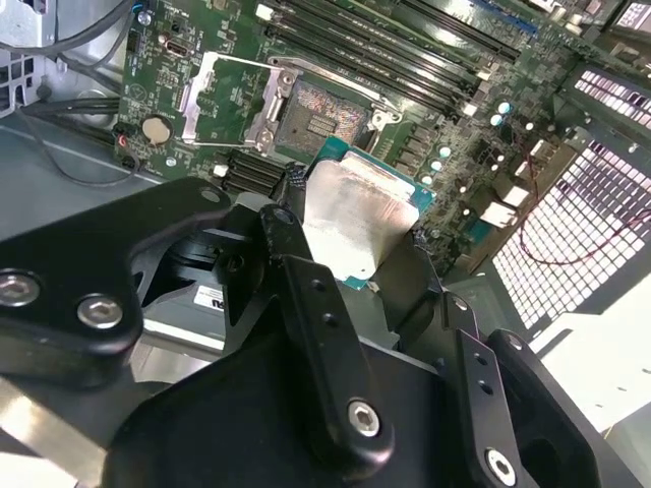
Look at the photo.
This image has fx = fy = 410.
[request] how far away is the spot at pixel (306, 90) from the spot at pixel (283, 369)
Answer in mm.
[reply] 245 mm
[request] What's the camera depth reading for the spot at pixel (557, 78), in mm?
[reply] 276 mm
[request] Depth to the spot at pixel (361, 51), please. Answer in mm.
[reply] 268 mm
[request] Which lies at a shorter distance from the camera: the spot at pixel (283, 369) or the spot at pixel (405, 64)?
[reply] the spot at pixel (283, 369)
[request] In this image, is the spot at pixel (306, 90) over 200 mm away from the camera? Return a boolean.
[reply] true
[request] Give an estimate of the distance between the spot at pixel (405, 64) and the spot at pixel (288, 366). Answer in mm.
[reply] 253 mm
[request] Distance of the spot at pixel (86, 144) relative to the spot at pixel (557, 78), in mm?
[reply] 356 mm
